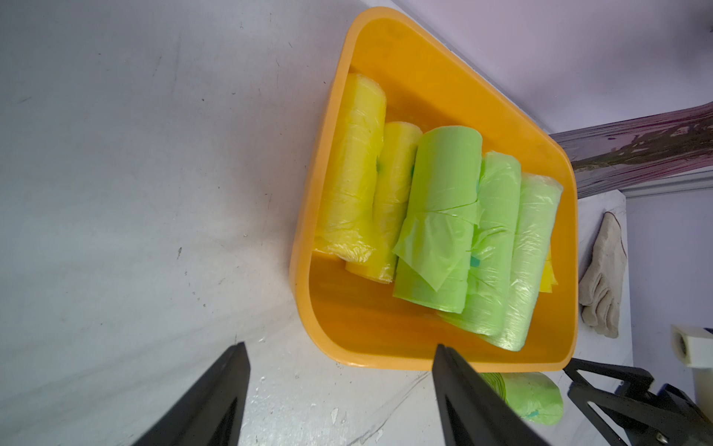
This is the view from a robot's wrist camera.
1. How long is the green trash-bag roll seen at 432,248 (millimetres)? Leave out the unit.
125
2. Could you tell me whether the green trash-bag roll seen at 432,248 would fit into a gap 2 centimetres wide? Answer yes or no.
No.
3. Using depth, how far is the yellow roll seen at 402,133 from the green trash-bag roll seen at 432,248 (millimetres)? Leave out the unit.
102
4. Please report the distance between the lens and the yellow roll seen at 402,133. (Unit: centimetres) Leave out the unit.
21.8
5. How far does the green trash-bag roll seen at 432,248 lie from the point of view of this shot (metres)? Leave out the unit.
0.167
